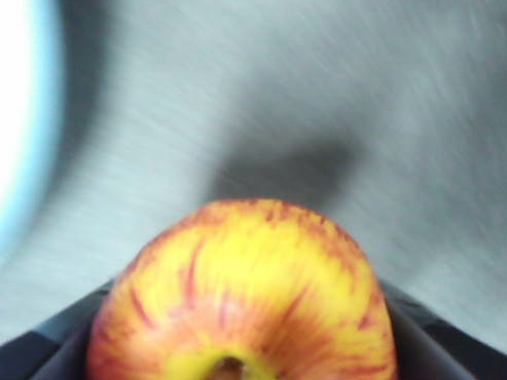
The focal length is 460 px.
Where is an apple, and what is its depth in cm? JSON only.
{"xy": [251, 306], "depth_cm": 8.2}
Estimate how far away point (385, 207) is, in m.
0.16
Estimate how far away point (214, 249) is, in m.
0.09
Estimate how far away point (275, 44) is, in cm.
15.1
